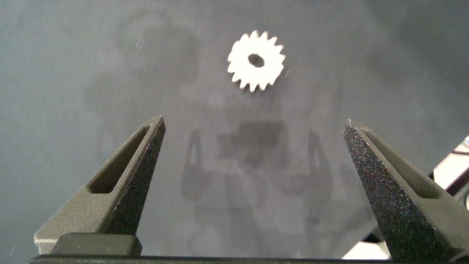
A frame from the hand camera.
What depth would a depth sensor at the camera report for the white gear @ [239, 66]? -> 18.2 cm
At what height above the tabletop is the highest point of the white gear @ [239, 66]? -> 2.4 cm
